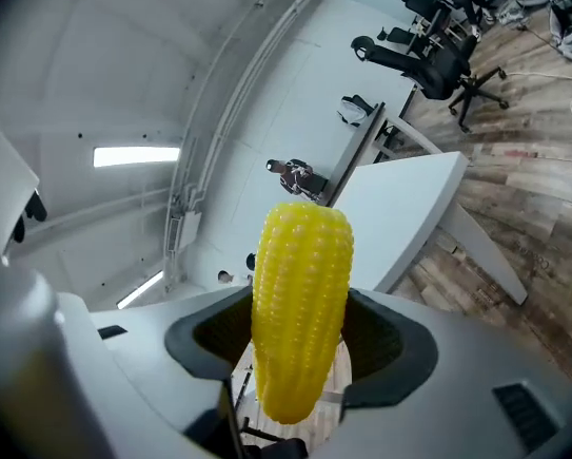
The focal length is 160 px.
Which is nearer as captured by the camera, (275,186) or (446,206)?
(446,206)

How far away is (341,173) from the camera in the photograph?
41.54 inches

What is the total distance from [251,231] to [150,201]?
92.77 inches

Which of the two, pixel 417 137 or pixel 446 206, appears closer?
pixel 446 206

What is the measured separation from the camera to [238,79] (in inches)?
95.49

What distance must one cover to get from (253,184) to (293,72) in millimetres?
2492

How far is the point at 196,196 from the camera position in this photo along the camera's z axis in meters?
3.204

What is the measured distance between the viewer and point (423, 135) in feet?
4.443

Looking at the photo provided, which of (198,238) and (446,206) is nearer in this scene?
(446,206)

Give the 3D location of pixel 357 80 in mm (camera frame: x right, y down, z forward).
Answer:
(1298, -2731, 2059)

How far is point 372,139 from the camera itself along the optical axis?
0.850 meters

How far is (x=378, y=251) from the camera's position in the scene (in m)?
0.282

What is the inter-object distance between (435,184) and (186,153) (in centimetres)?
376.7

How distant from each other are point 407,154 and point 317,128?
1.725 metres

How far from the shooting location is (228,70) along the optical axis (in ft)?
7.473

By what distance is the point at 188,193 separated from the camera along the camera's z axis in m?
3.145

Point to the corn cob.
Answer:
(299, 306)

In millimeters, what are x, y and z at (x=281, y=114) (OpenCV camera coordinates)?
(-112, -2254, 2692)
